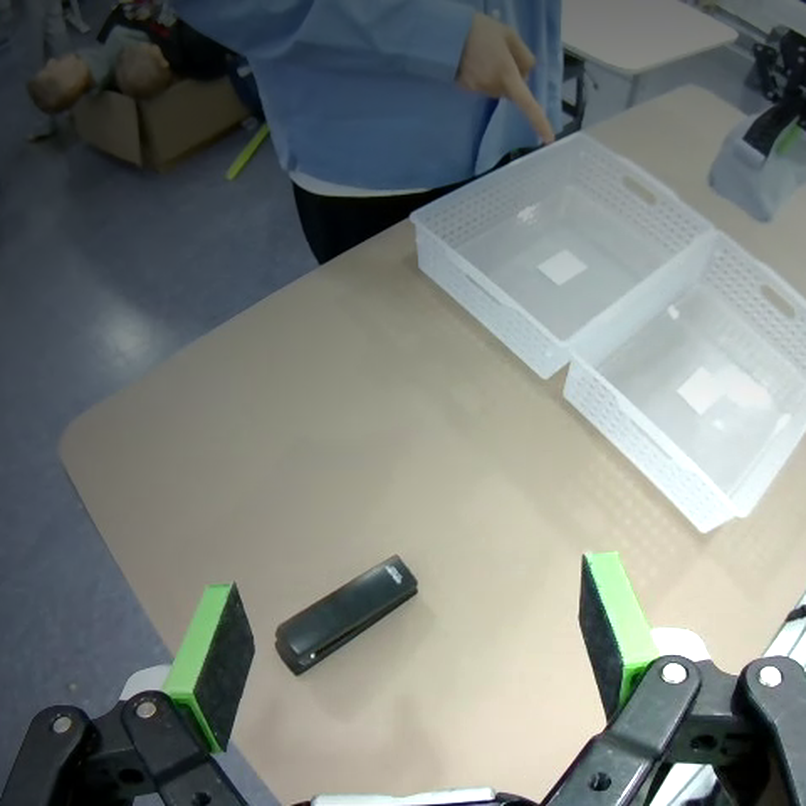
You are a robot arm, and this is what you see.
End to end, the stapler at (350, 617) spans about 11.5 centimeters.
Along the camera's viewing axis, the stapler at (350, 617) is 43.3 centimeters out.
